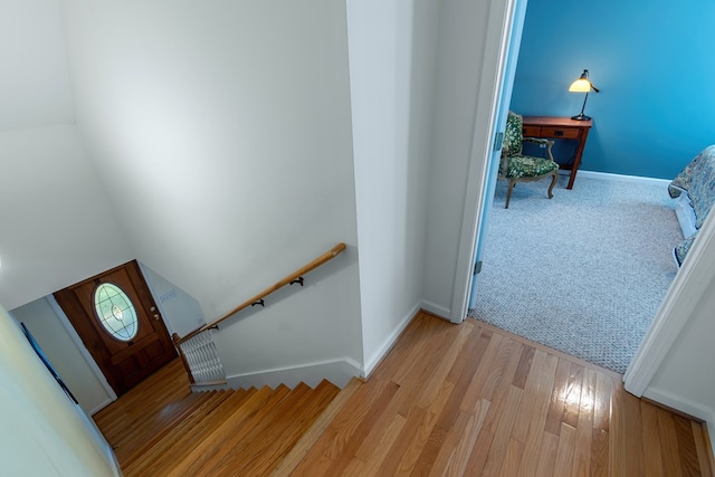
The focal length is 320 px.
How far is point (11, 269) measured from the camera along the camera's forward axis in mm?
2744

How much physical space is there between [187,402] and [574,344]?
3839mm

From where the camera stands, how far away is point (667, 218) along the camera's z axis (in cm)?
311

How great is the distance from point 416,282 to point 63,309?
396 centimetres

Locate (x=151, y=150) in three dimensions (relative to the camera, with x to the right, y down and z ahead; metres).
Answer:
(-1.34, -0.57, 2.09)

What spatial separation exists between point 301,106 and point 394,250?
83 cm

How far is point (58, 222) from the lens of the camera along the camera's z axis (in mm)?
2836

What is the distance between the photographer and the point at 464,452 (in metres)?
1.38

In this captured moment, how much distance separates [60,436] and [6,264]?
2285 mm

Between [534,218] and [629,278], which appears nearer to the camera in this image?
[629,278]

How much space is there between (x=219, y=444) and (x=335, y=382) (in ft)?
2.41

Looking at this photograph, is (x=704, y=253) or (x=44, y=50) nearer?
(x=704, y=253)

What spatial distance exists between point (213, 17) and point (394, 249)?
1259mm

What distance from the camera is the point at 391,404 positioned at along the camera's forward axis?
5.23 feet

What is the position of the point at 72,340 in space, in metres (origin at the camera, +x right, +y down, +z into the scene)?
(-3.25, 1.16, 3.66)

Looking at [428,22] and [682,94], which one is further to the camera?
[682,94]

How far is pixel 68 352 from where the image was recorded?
144 inches

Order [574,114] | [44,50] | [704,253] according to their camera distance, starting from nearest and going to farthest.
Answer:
1. [704,253]
2. [44,50]
3. [574,114]

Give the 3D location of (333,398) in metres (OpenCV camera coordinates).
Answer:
(-0.14, 0.90, 1.81)

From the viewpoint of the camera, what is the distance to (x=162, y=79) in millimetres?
1659

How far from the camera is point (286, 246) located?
1.64m

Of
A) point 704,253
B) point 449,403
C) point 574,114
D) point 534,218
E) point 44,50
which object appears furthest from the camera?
point 574,114

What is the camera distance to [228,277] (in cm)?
224
